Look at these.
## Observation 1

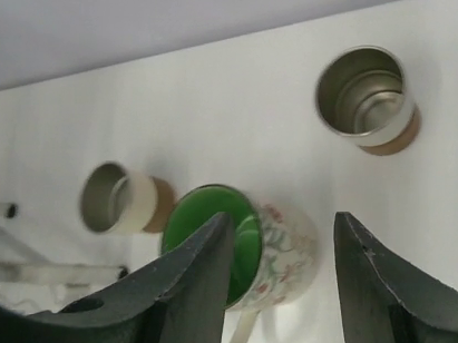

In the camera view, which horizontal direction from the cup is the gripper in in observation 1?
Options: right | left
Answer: left
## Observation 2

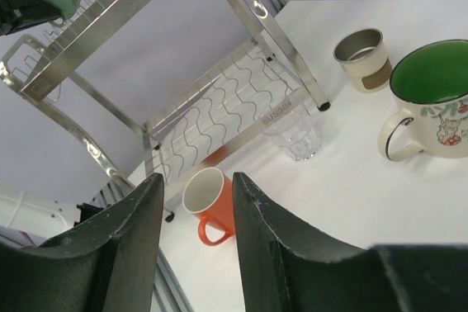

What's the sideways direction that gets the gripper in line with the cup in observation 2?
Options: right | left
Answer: right
